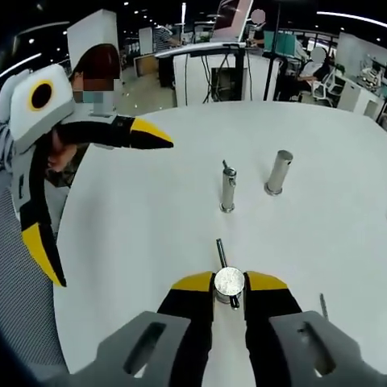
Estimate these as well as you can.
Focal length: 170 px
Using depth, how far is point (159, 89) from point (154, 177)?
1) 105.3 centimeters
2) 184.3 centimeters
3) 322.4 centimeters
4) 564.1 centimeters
3
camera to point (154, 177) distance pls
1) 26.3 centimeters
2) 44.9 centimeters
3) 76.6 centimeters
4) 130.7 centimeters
1
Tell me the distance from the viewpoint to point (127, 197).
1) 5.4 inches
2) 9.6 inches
2
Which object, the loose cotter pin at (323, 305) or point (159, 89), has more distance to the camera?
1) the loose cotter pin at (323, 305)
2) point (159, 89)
2
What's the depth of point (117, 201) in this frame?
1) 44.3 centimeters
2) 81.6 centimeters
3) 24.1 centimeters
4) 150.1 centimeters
3
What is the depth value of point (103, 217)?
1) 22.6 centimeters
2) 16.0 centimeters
1
